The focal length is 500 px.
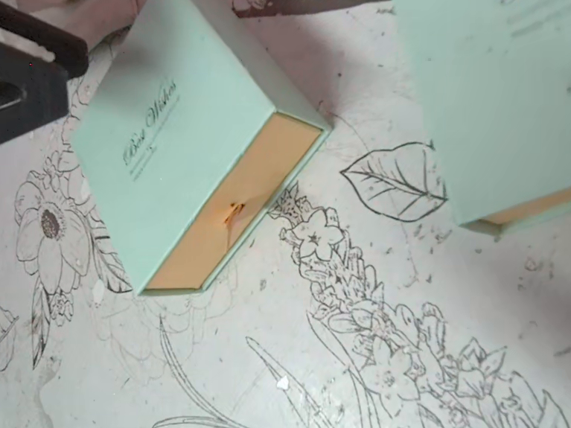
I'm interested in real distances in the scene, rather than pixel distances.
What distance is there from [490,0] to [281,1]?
0.110 m

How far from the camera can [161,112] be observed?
20.3 cm

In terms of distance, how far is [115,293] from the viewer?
0.268 metres

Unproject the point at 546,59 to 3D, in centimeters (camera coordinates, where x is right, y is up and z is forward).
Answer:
(6.1, 3.4, 11.7)

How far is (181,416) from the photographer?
229 mm

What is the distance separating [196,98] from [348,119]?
5.8cm

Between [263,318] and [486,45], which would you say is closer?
[486,45]

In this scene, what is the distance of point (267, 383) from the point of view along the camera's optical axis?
202 mm

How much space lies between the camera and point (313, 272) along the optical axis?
7.63 inches

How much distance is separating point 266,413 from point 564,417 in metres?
0.107

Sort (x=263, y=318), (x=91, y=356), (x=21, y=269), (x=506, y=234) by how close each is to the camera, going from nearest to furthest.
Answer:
(x=506, y=234)
(x=263, y=318)
(x=91, y=356)
(x=21, y=269)

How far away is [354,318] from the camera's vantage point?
0.181m

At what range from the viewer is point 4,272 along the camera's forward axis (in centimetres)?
34.5

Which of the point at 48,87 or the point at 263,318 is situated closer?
the point at 48,87

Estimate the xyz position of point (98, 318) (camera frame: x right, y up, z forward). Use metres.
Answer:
(-0.101, -0.053, 0.275)

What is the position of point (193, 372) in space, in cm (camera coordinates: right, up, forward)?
(-4.1, -6.6, 22.8)

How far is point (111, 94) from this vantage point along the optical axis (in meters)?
0.225

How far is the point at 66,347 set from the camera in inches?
11.46

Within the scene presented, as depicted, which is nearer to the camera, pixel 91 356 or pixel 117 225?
pixel 117 225

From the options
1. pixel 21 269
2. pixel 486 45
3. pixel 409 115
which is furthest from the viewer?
pixel 21 269

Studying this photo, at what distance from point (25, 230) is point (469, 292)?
0.944ft

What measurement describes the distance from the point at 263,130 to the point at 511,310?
0.309 feet

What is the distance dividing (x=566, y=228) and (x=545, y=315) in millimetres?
24
